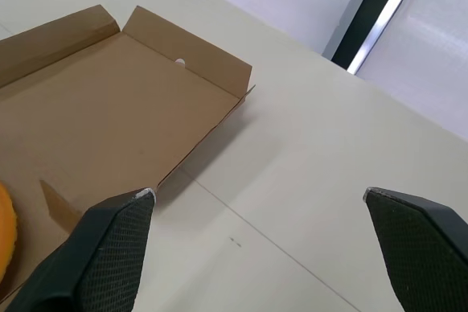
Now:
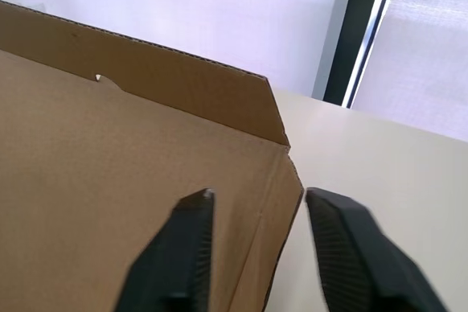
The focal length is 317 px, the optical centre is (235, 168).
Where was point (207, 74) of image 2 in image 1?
on the gripper
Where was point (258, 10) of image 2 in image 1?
out of view
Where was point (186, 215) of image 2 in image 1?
on the gripper
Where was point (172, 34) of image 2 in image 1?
out of view
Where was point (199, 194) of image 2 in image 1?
on the gripper
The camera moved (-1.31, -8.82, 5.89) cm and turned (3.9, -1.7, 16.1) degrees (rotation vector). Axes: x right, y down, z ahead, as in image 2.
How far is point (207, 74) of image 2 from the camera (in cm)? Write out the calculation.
Match in image 1: it moves with the camera, so can't triangulate
Depth by eye ≈ 11.8 cm
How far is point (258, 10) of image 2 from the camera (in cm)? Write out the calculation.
Match in image 1: out of view, so can't triangulate
Depth by eye ≈ 63.9 cm
